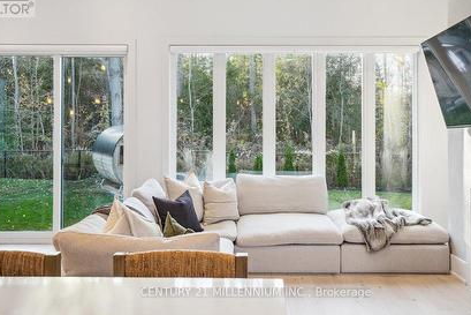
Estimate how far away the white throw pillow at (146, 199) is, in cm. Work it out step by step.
Edges: (131, 192), (157, 220)
Real size ≈ 31.8 cm
Apparent size = sqrt((157 - 131)^2 + (220 - 192)^2) = 38 px
Focal length ≈ 490 px
Distance = focal length * real size / apparent size = 490 * 31.8 / 38 = 410.1 cm
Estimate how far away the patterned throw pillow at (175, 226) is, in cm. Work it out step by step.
Edges: (162, 231), (194, 231)
Real size ≈ 22.4 cm
Apparent size = 194 - 162 = 32 px
Distance = focal length * real size / apparent size = 490 * 22.4 / 32 = 343.0 cm
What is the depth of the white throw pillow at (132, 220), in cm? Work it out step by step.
Edges: (111, 205), (162, 236)
Real size ≈ 35.1 cm
Apparent size = sqrt((162 - 111)^2 + (236 - 205)^2) = 60 px
Distance = focal length * real size / apparent size = 490 * 35.1 / 60 = 286.6 cm
